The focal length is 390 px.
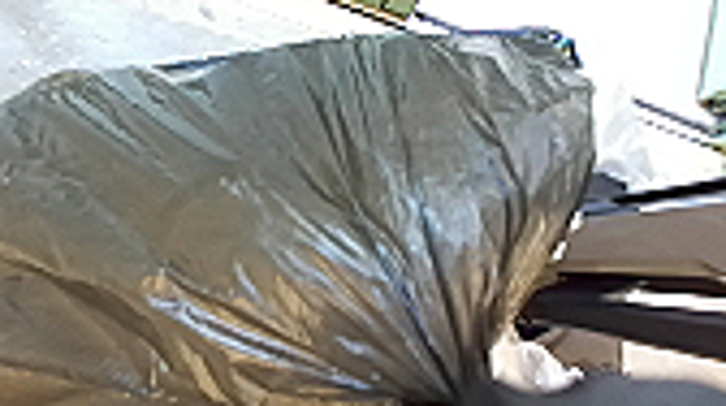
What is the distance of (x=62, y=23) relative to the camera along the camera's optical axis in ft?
2.215

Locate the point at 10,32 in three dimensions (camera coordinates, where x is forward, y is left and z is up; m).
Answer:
(0.649, 0.584, 0.285)

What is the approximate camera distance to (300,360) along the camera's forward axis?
121mm

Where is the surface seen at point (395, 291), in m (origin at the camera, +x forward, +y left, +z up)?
(0.121, -0.010, -0.027)

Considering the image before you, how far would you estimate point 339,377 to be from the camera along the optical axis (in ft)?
0.397

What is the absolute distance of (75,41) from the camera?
67.6 cm

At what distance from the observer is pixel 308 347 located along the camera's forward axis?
0.121 metres

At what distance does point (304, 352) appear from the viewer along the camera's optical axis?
0.397 ft

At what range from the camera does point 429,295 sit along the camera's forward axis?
0.122 meters

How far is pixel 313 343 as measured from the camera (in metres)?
0.121

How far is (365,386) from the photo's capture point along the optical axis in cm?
12.1
